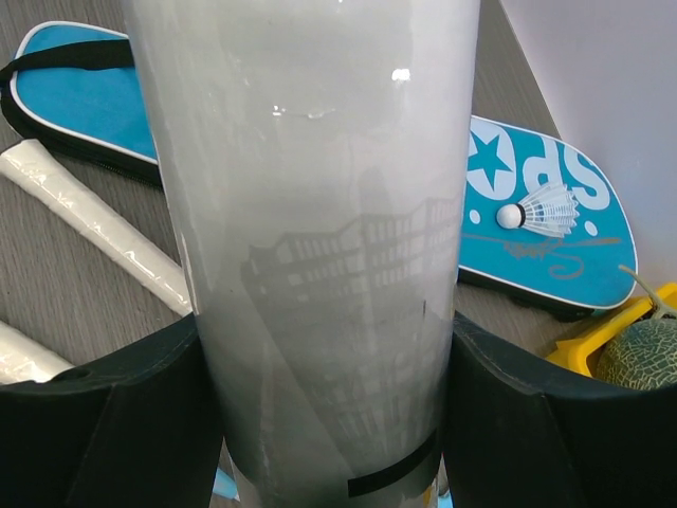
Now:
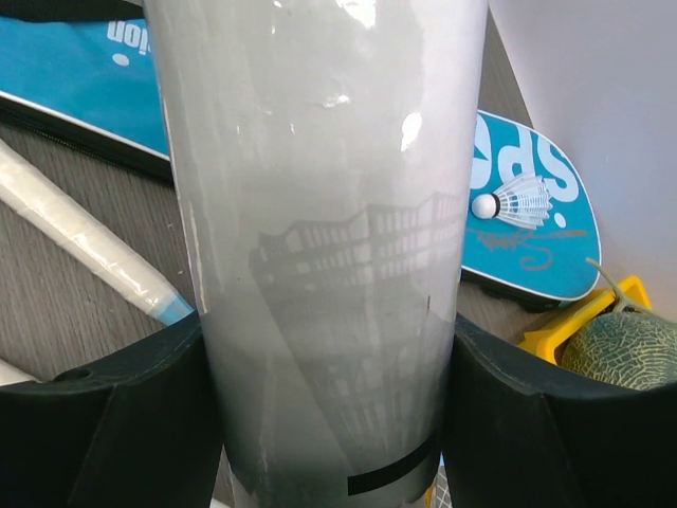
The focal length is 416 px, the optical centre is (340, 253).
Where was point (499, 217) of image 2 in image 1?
[525, 227]
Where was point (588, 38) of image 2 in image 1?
[612, 47]
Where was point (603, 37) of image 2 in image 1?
[627, 45]
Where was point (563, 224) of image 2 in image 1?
[594, 233]
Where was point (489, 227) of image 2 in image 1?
[515, 236]
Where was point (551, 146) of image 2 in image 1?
[579, 155]
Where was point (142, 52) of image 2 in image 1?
hidden
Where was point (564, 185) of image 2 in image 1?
[594, 193]
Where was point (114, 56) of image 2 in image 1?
hidden
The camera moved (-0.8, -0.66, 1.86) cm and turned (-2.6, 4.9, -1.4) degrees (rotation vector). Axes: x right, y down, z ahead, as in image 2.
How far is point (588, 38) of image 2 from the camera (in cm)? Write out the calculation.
Match in image 1: (612, 47)
Lens distortion: small
Without the rotation = (612, 47) rotated by (2.6, -4.9, 1.4) degrees = (574, 40)
Disparity in x = 574 - 588 = -14 px
Pixels from centre = 574 - 340 = 234 px
Depth = (focal length * move right - pixels from centre * move ahead) / disparity = (416 * (-0.8) - 234 * 1.86) / (-14) = (-332.8 - 435.24) / (-14) = -768.04 / (-14) = 54.9 cm
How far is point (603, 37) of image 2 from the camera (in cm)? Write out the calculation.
Match in image 1: (627, 45)
Lens distortion: small
Without the rotation = (627, 45) rotated by (2.6, -4.9, 1.4) degrees = (588, 39)
Disparity in x = 588 - 603 = -15 px
Pixels from centre = 588 - 340 = 248 px
Depth = (focal length * move right - pixels from centre * move ahead) / disparity = (416 * (-0.8) - 248 * 1.86) / (-15) = (-332.8 - 461.28) / (-15) = -794.08 / (-15) = 52.9 cm
